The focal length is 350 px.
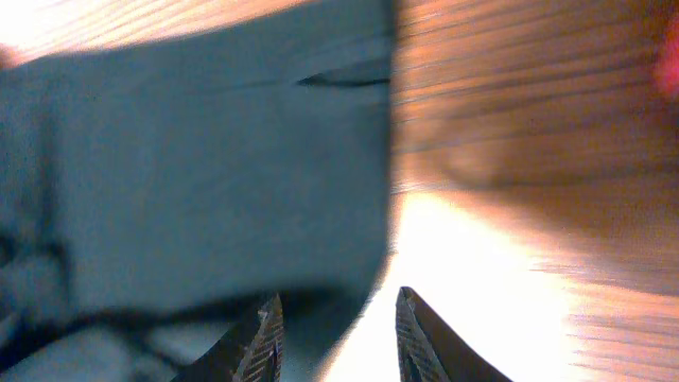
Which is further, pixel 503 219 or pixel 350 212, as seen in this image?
pixel 350 212

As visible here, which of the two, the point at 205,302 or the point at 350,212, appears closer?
the point at 350,212

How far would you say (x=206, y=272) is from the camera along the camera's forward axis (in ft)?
0.666

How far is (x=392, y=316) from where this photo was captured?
0.150 meters

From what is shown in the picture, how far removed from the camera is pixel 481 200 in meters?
0.128

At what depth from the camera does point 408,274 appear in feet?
0.475

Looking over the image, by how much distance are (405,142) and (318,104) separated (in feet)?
0.145

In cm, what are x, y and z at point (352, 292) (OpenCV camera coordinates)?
(0.8, 4.7, 15.9)

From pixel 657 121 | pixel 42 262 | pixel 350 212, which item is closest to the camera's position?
pixel 657 121

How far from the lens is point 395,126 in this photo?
5.52 inches

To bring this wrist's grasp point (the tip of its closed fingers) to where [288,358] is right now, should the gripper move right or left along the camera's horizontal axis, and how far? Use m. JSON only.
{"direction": "left", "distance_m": 0.025}

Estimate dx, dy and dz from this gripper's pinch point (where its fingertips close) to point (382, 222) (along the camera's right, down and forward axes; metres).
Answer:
(0.020, -0.021, 0.053)

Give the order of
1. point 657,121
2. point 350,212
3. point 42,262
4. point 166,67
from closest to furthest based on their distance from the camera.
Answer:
1. point 657,121
2. point 350,212
3. point 166,67
4. point 42,262

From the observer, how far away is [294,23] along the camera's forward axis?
0.514 feet

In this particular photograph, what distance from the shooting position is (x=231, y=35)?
17.5cm

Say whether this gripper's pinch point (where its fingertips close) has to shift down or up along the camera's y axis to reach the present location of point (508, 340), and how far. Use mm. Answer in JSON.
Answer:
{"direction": "down", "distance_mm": 22}

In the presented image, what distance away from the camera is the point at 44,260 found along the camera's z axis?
0.974 ft

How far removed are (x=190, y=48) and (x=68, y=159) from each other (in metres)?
0.159

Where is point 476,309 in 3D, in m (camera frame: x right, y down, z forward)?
(0.054, 0.046, 0.133)

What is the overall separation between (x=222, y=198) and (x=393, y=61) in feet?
0.379

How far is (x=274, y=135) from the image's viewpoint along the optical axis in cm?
16.9

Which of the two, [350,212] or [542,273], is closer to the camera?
[542,273]

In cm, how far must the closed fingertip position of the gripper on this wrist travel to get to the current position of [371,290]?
6.2

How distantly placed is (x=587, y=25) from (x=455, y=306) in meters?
0.107

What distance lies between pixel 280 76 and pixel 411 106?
66mm

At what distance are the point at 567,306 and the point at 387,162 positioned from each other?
0.082 metres

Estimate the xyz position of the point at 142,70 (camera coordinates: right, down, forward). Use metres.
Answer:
(-0.120, -0.074, 0.212)
